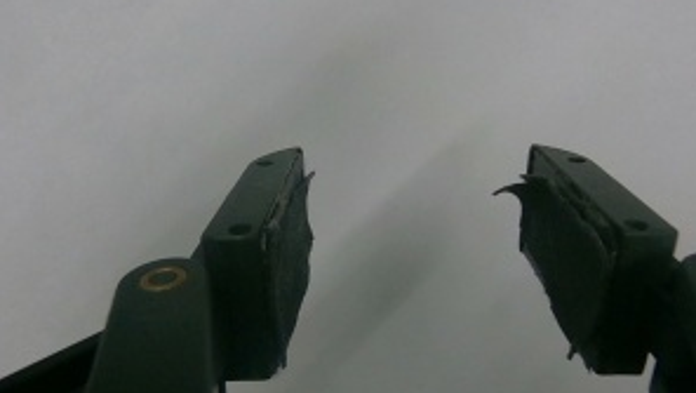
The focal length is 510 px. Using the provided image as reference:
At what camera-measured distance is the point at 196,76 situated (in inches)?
6.17

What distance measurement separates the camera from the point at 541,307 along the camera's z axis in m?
0.140

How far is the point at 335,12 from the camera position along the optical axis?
0.522ft

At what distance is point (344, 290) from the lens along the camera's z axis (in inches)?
5.63

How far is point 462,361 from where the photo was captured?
0.138 metres

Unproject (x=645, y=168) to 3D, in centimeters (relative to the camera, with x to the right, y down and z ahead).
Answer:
(8.9, -0.8, 14.7)

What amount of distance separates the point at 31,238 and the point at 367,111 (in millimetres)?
102

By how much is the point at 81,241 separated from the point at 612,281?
0.137 m

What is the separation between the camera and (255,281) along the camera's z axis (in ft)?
0.251

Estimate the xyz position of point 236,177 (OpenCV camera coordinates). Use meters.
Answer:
(-0.032, -0.005, 0.150)

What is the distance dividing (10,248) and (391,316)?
10.8cm

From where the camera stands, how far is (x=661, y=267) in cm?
6.9

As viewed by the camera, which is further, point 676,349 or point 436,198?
point 436,198

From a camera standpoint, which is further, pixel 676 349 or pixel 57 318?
pixel 57 318

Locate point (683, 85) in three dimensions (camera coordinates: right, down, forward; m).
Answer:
(0.104, -0.034, 0.151)

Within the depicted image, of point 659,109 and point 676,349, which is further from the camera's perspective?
point 659,109

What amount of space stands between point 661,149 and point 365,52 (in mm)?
95

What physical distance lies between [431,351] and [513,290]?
1.14 inches

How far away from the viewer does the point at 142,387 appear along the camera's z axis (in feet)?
0.184

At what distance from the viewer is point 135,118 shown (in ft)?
0.508
